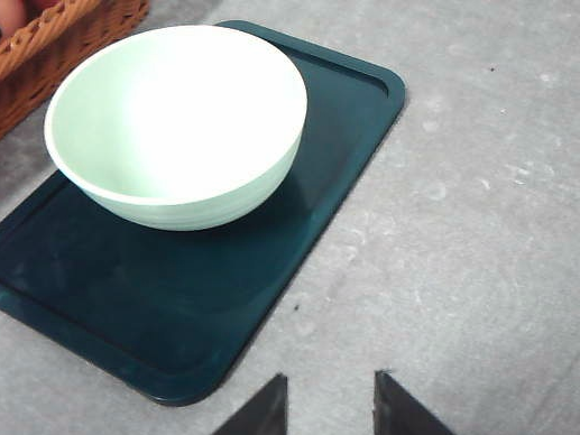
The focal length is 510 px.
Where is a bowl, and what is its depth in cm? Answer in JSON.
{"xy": [176, 123], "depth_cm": 31.4}
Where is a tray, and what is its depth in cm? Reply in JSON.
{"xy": [158, 307], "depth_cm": 27.0}
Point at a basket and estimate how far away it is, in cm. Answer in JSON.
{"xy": [7, 81], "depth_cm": 30.9}
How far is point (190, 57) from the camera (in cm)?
30.3
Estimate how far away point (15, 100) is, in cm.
32.3
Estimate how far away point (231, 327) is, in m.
0.26
